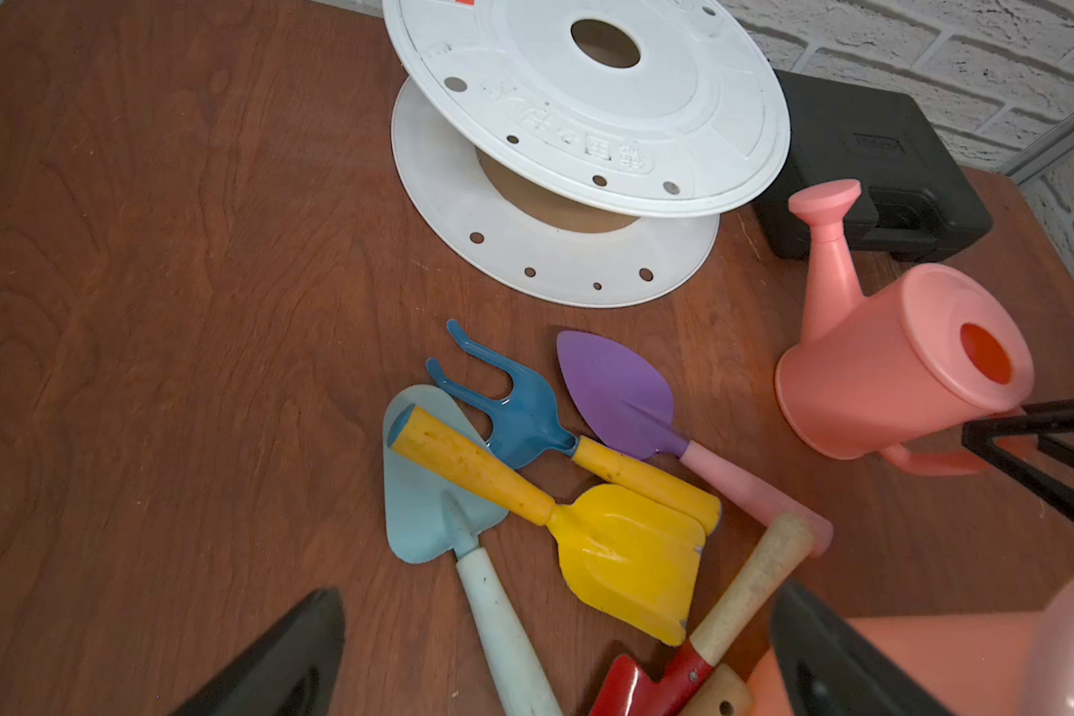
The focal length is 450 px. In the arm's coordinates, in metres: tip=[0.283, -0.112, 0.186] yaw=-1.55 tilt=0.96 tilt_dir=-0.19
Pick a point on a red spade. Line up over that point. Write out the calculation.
Red spade: pixel (636, 690)
Where the gripper would land: (470, 591)
Error right in the picture ≈ 0.087 m
Error up in the picture ≈ -0.043 m
Picture right, in the arm's axes = (cos(yaw), sin(yaw)) = (cos(-1.55), sin(-1.55)) = (0.021, -1.000)
Picture up, in the arm's axes = (-sin(yaw), cos(yaw)) = (1.000, 0.021)
Move = error right × picture right + error up × picture up = 0.087 × (0.021, -1.000) + (-0.043) × (1.000, 0.021) = (-0.041, -0.088) m
Target = tip + move = (0.283, -0.112) + (-0.041, -0.088) = (0.242, -0.200) m
Length of the move = √((-0.041)² + (-0.088)²) = 0.097 m
Lined up before moving (within 0.02 m)? 0.097 ≥ 0.02, so no
